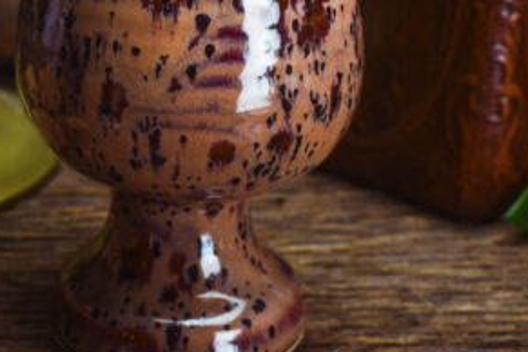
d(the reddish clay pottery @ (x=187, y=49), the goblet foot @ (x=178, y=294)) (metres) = 0.066
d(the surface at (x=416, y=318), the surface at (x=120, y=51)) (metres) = 0.113
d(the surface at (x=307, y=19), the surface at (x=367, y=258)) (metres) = 0.107
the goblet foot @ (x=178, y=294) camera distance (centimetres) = 43.8
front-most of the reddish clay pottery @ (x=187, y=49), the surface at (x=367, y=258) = reddish clay pottery @ (x=187, y=49)
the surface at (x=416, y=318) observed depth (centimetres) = 46.4
